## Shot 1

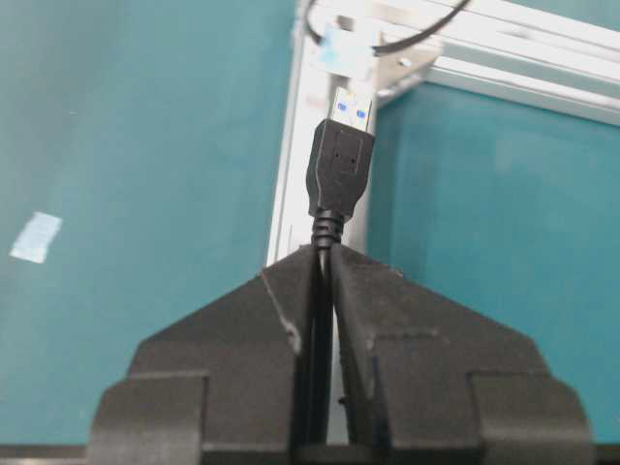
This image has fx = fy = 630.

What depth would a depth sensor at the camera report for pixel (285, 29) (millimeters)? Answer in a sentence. From the lens, pixel (285, 29) is about 268 millimetres away.
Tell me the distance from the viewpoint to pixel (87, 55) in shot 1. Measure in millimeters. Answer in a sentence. The camera is separated from pixel (87, 55) in shot 1 by 240 millimetres.
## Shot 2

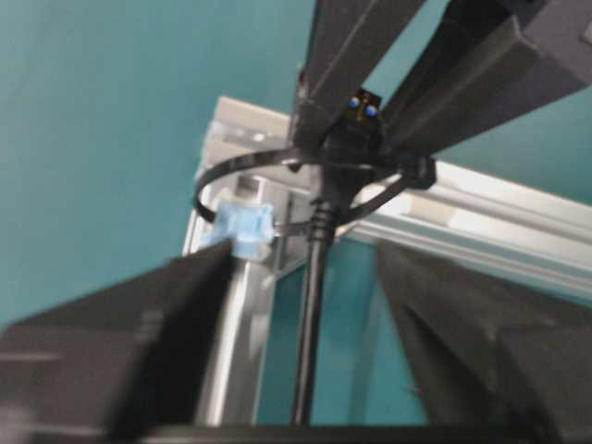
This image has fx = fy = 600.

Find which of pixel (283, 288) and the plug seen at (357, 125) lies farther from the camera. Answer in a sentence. Comparing pixel (283, 288) with the plug seen at (357, 125), the object at greater depth is pixel (283, 288).
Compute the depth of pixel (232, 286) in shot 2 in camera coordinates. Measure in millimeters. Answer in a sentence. From the lens, pixel (232, 286) in shot 2 is about 186 millimetres away.
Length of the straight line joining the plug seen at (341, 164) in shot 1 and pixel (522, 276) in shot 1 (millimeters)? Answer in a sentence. Going straight from the plug seen at (341, 164) in shot 1 to pixel (522, 276) in shot 1 covers 127 millimetres.
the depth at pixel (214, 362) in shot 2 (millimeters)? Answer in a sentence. Pixel (214, 362) in shot 2 appears at a camera distance of 178 millimetres.
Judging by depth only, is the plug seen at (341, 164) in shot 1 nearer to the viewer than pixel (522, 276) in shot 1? Yes.
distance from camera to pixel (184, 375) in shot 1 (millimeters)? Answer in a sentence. The estimated depth of pixel (184, 375) in shot 1 from the camera is 73 millimetres.
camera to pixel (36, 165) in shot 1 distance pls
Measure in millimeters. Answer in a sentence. The distance between the camera and pixel (36, 165) in shot 1 comes out to 220 millimetres.
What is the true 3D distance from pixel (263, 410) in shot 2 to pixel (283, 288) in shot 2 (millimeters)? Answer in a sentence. Taking depth into account, pixel (263, 410) in shot 2 and pixel (283, 288) in shot 2 are 43 millimetres apart.
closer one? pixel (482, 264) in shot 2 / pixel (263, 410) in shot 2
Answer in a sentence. Between pixel (482, 264) in shot 2 and pixel (263, 410) in shot 2, the one closer to the camera is pixel (263, 410) in shot 2.
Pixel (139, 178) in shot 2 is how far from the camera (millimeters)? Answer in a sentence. The distance between the lens and pixel (139, 178) in shot 2 is 215 millimetres.
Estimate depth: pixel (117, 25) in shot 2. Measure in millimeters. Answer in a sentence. Pixel (117, 25) in shot 2 appears at a camera distance of 234 millimetres.
